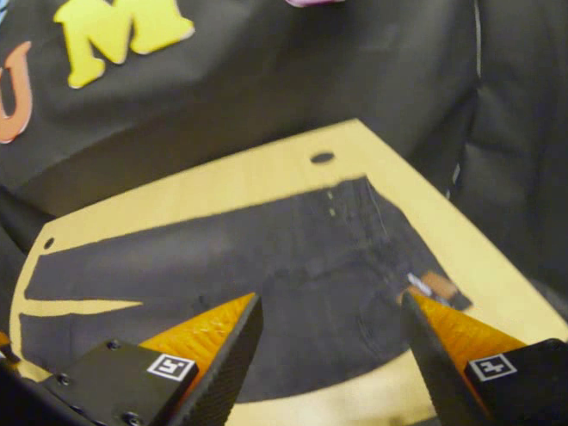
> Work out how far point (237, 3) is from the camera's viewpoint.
Looks like 38.7 centimetres.
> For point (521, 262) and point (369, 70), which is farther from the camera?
Looks like point (521, 262).
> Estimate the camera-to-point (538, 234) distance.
About 60.9 centimetres.
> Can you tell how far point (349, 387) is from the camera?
Point (349, 387) sits about 21.5 centimetres away.
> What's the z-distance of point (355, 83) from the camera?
56.7 centimetres, roughly.
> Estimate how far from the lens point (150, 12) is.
36.2 centimetres, roughly.
